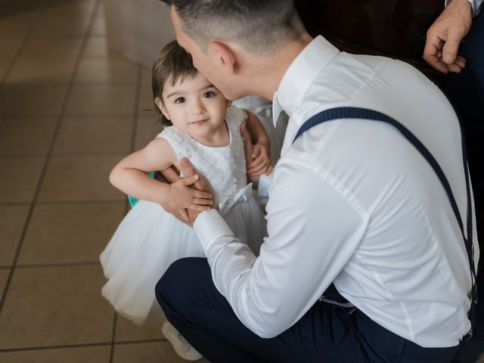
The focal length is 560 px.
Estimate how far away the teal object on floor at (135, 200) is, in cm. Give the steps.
Edges: (155, 175), (128, 202)
Physical span ≈ 12.1 cm
Span in pixels = √((155 - 128)² + (202 - 175)²) = 38 px
Distance from the camera = focal length × physical span / span in pixels = 560 × 12.1 / 38 = 178.3 cm
